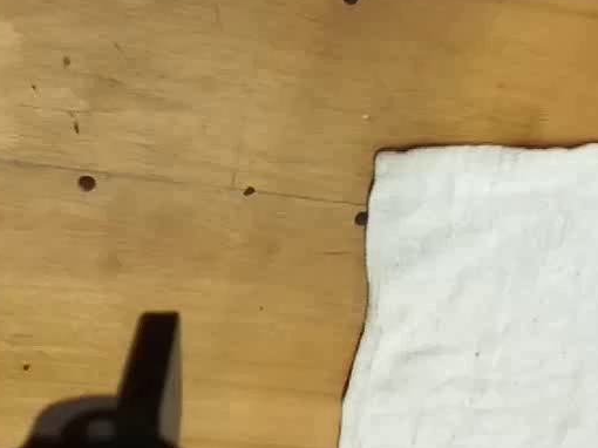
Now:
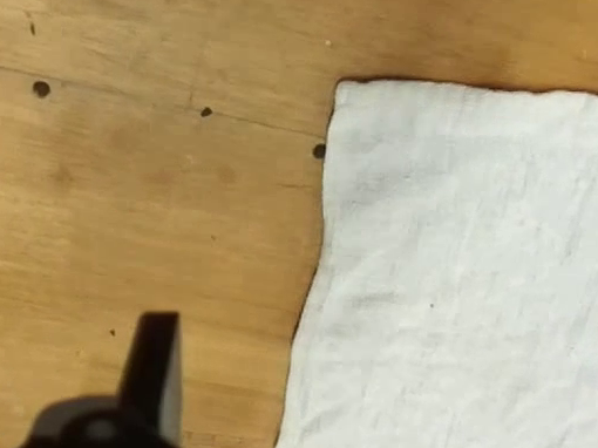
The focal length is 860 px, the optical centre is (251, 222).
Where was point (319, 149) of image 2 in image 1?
[361, 217]
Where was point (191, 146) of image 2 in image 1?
[236, 224]
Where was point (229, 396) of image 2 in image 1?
out of view
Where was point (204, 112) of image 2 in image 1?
[247, 191]
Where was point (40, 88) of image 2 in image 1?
[85, 182]
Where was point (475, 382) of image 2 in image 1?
[522, 422]
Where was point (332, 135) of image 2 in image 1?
[373, 203]
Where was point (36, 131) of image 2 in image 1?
[83, 223]
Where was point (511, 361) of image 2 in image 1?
[557, 399]
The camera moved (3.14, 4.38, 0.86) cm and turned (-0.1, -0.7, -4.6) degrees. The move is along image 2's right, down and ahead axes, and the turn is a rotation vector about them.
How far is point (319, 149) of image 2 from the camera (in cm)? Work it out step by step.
In image 1: (361, 217)
Lens distortion: small
Without the rotation = (361, 217) rotated by (0.1, 0.7, 4.6) degrees = (372, 225)
Disparity in y = 225 - 149 = 76 px
Pixels from centre = 225 - 222 = 3 px
Depth = (focal length * move down - pixels from centre * move ahead) / disparity = (860 * 4.38 - 3 * 0.86) / 76 = (3766.8 - 2.58) / 76 = 3764.22 / 76 = 49.5 cm
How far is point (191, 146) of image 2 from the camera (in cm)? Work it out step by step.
In image 1: (236, 224)
Lens distortion: small
Without the rotation = (236, 224) rotated by (0.1, 0.7, 4.6) degrees = (246, 222)
Disparity in y = 222 - 146 = 76 px
Pixels from centre = 222 - 222 = 0 px
Depth = (focal length * move down - pixels from centre * move ahead) / disparity = (860 * 4.38 - 0 * 0.86) / 76 = (3766.8 - 0) / 76 = 3766.8 / 76 = 49.6 cm
